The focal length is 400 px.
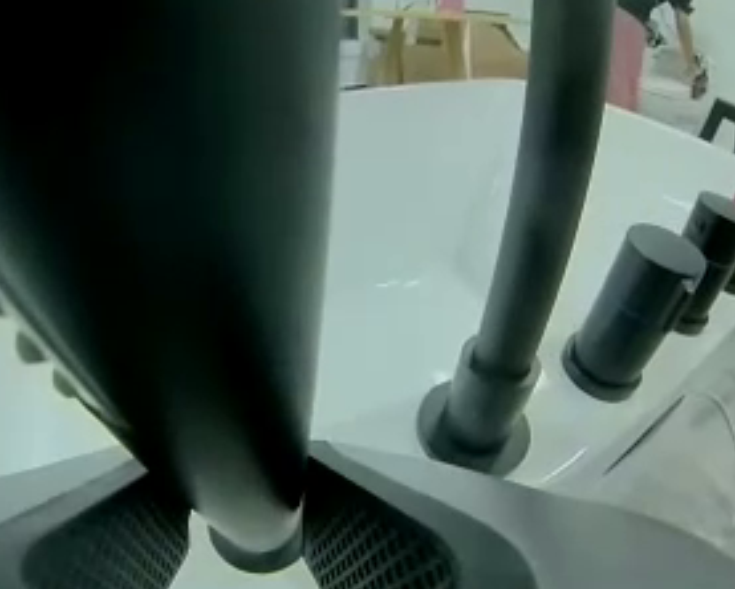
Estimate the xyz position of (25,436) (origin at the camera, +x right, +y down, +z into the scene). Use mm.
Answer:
(-621, 297, 568)

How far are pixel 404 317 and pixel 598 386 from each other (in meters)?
0.715

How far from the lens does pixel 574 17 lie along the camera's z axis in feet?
0.284

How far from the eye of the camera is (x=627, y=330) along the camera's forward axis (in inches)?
7.60

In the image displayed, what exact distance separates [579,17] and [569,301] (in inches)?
33.72

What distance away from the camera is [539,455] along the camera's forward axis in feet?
0.639

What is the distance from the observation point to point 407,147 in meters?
0.830

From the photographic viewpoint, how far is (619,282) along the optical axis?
0.193m

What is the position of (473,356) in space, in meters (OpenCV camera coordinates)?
(0.043, 0.025, 0.166)

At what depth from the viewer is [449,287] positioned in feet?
3.298

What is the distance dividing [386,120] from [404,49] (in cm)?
203.3

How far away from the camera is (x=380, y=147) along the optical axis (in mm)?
801

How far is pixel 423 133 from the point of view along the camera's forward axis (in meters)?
0.834

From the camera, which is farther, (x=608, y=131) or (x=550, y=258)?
(x=608, y=131)

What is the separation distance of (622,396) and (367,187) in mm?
686

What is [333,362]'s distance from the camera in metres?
0.821

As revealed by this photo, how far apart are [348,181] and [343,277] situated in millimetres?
217

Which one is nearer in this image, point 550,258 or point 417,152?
point 550,258

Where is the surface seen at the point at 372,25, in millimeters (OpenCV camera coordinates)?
(124, -1942, 2570)

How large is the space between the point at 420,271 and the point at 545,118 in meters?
0.907
